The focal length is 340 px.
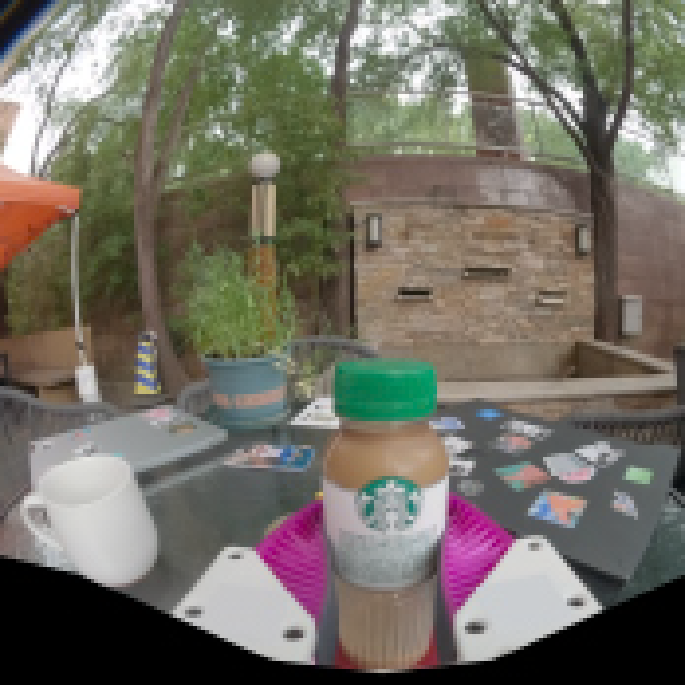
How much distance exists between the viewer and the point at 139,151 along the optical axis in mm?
2445

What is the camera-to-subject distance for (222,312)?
0.50 meters

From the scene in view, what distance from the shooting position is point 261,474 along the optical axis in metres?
0.38

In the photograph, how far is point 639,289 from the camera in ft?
9.14

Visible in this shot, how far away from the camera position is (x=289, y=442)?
46.6 centimetres

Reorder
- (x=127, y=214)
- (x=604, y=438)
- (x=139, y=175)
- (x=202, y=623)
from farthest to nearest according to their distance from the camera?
(x=127, y=214), (x=139, y=175), (x=604, y=438), (x=202, y=623)

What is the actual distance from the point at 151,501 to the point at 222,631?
0.965 feet

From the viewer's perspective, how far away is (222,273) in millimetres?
514

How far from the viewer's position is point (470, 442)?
37.1 cm

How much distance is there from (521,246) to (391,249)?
126.8cm

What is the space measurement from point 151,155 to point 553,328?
4.34 metres

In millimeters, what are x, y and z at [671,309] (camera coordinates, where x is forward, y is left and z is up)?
(2736, -4002, 501)

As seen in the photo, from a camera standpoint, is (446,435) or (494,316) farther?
(494,316)

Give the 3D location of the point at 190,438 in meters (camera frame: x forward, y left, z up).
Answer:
(0.430, 0.212, -0.128)

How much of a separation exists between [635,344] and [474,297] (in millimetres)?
2163

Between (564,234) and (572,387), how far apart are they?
2.15m

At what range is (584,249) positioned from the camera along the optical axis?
2.78 metres

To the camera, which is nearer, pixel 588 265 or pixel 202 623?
pixel 202 623

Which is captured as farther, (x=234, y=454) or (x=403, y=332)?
(x=403, y=332)

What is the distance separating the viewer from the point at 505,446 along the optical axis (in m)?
0.35

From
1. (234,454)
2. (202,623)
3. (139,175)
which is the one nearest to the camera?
(202,623)

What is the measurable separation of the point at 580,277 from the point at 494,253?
3.256ft

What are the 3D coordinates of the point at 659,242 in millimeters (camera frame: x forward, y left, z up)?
(2589, -3662, 1287)
